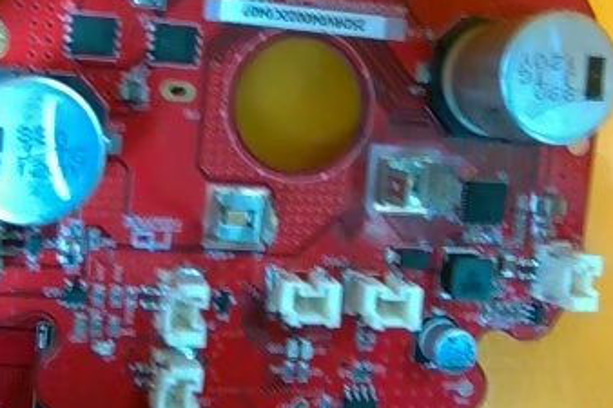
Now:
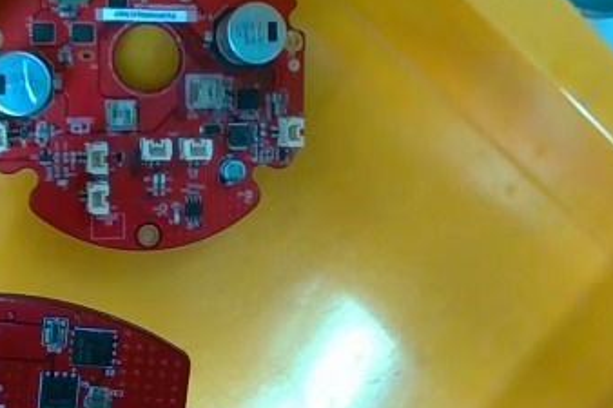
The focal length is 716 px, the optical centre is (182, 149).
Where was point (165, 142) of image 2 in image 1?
[326, 284]
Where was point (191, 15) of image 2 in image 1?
[395, 26]
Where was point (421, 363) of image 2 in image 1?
out of view
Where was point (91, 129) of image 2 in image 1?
[174, 243]
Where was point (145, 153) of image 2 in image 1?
[285, 304]
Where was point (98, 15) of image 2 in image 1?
[211, 9]
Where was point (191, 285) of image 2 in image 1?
out of view
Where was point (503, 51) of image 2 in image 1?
out of view
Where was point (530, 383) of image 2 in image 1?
out of view
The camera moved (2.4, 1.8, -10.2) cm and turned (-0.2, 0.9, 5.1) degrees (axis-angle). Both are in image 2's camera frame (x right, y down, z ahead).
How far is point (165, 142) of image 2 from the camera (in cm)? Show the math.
Match in image 1: (326, 284)
Lens distortion: small
With the camera's turn undone = (326, 284) rotated by (0.2, -0.9, -5.1) degrees = (326, 268)
Shift in x = 326 - 165 = 161 px
Pixels from centre = 326 - 182 = 144 px
Depth = (focal length · move right - pixels from centre · move ahead) / shift = (716 · 2.4 - 144 · (-10.2)) / 161 = (1718.4 - (-1468.8)) / 161 = 3187.2 / 161 = 19.8 cm
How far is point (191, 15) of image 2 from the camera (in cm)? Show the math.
Match in image 1: (395, 26)
Lens distortion: small
With the camera's turn undone = (395, 26) rotated by (0.2, -0.9, -5.1) degrees = (371, 6)
Shift in x = 371 - 191 = 180 px
Pixels from centre = 371 - 182 = 189 px
Depth = (focal length · move right - pixels from centre · move ahead) / shift = (716 · 2.4 - 189 · (-10.2)) / 180 = (1718.4 - (-1927.8)) / 180 = 3646.2 / 180 = 20.3 cm
